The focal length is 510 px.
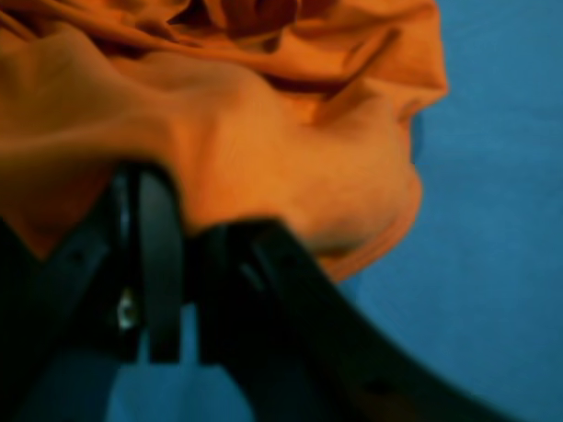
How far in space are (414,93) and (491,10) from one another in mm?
119

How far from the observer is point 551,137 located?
27.2 cm

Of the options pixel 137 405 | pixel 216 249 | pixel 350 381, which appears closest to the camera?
pixel 350 381

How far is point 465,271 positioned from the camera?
0.24 meters

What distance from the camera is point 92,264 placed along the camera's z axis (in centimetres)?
7.6

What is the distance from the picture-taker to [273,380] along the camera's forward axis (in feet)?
0.26

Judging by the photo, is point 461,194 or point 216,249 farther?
point 461,194

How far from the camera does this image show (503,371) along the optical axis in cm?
22.7

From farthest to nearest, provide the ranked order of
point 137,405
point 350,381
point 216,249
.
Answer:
point 137,405 > point 216,249 > point 350,381

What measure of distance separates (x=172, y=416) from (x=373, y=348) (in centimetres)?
17.6

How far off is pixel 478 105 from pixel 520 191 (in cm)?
5.1

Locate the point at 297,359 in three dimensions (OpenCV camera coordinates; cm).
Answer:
(0.2, 2.0, 6.9)

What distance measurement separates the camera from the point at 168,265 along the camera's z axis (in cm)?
9.5

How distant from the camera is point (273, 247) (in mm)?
85

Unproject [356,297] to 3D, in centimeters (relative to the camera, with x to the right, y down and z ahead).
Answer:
(3.2, 3.9, 24.0)

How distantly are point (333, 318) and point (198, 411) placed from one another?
0.551ft

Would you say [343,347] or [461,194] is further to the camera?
[461,194]

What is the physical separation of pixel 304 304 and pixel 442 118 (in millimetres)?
228

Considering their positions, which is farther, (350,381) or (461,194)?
(461,194)

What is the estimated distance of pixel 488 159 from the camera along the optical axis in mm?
268

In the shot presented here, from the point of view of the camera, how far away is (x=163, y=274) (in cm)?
9.4

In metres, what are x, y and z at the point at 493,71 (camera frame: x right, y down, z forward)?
(0.108, -0.074, 0.290)

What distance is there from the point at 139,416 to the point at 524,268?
0.18 metres
